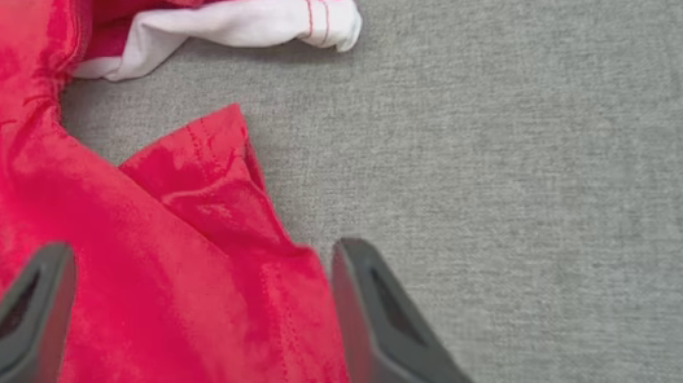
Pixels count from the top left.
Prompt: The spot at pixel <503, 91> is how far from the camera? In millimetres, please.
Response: 199 mm

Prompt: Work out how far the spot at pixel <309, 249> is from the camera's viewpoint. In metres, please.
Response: 0.180 m

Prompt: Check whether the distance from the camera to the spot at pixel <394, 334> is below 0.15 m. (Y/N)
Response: Y

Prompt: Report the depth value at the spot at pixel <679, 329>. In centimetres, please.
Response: 16.1 cm

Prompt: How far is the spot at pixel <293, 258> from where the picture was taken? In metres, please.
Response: 0.172 m

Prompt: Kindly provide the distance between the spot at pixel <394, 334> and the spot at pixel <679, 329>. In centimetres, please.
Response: 9.8 cm

